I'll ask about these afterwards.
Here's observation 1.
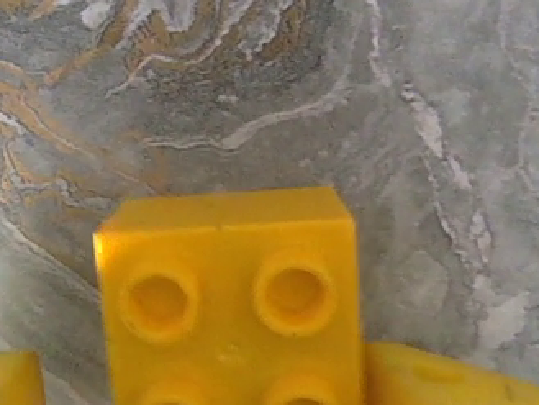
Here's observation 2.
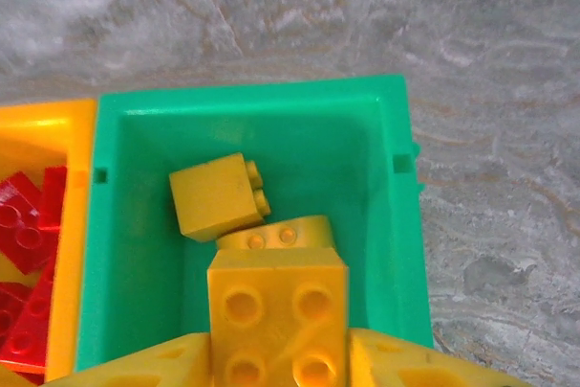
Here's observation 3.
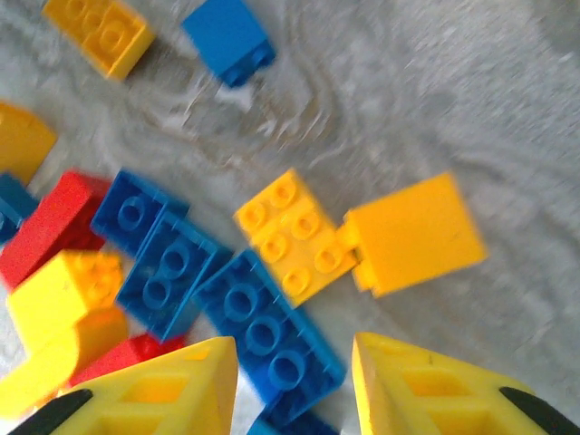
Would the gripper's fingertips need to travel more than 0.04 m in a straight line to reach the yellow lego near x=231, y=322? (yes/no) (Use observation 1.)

No

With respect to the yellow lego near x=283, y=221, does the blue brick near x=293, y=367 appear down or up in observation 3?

Down

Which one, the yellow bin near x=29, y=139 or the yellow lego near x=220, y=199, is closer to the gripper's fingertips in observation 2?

The yellow lego

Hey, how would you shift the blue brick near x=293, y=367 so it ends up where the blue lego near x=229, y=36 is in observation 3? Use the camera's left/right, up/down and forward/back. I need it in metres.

0.030 m left / 0.146 m up / 0.025 m forward

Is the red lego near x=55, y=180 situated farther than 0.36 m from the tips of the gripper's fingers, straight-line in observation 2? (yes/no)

No

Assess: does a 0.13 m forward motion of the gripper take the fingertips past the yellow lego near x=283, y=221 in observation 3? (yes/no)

Yes

